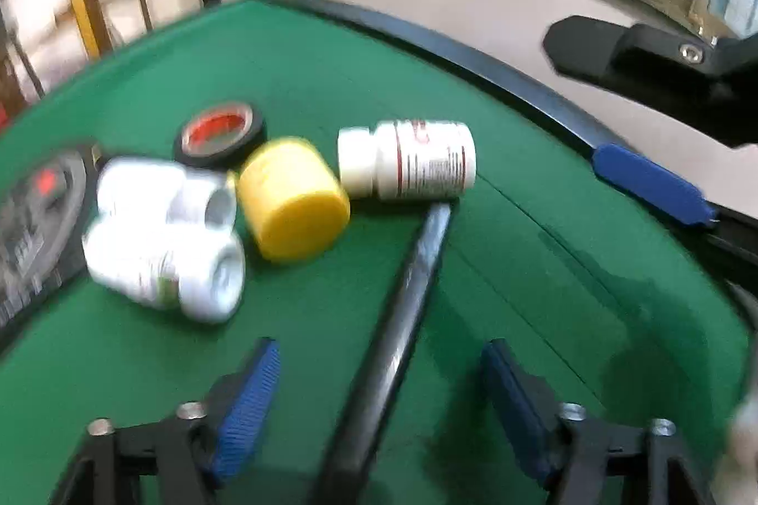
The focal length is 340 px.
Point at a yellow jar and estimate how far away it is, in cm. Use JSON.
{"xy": [295, 206], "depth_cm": 12.5}
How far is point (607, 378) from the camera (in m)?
0.118
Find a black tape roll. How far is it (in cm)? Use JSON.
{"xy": [221, 135], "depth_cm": 18.9}
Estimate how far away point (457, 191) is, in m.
0.159
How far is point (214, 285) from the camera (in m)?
0.118
